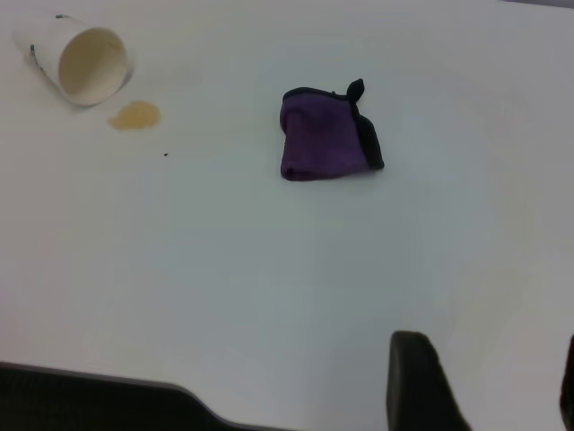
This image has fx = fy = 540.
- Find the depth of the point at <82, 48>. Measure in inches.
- About 24.1 inches from the camera.
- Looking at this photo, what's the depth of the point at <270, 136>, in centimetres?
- Approximately 61.7 centimetres.
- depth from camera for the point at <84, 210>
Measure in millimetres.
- 561 millimetres, roughly.
